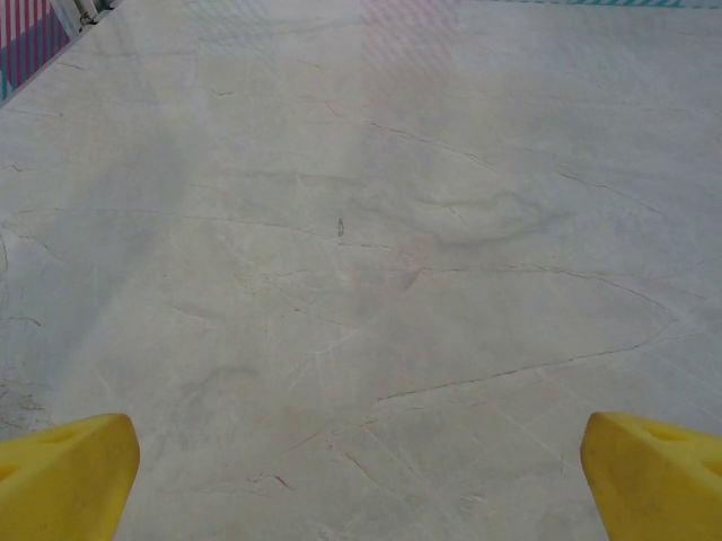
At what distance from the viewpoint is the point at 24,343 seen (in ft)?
0.546

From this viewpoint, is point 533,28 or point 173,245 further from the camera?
point 533,28

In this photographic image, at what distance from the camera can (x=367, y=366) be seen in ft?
0.520

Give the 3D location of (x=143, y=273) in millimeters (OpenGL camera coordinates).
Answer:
(-89, -1, -186)

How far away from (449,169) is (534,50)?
0.489ft

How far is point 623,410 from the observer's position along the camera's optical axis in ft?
0.481

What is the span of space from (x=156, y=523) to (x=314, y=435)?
2.04 inches

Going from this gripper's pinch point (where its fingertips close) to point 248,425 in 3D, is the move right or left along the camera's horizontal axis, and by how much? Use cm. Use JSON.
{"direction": "left", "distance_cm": 3.6}

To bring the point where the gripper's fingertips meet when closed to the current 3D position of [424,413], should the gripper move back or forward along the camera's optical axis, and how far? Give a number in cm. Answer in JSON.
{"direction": "forward", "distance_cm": 5.5}

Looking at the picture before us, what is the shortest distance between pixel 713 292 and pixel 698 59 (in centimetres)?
20.7

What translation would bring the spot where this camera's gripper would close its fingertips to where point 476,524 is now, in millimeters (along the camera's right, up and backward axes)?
(34, -38, -34)

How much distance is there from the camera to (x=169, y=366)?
6.28 inches

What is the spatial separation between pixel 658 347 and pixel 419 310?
88 mm

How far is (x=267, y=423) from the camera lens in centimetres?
14.6

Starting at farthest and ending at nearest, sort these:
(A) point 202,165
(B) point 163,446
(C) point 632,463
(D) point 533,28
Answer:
(D) point 533,28 > (A) point 202,165 > (B) point 163,446 > (C) point 632,463

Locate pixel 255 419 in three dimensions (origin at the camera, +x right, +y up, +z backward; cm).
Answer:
(-3.3, -4.9, -14.7)

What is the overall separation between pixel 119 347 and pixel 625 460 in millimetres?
162

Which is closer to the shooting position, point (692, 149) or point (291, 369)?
point (291, 369)

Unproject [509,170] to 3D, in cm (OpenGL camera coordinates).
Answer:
(7.8, 5.1, -22.3)

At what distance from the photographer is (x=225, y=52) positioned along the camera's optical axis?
0.309 m

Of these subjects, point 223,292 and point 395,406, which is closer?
point 395,406

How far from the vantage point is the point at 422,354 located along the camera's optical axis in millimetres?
161

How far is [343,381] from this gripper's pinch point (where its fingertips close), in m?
0.063

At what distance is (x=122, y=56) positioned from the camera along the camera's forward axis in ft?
1.011

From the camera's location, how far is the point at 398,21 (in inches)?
13.17

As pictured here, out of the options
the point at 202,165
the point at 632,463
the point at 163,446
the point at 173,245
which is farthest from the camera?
the point at 202,165

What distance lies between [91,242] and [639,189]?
0.848ft
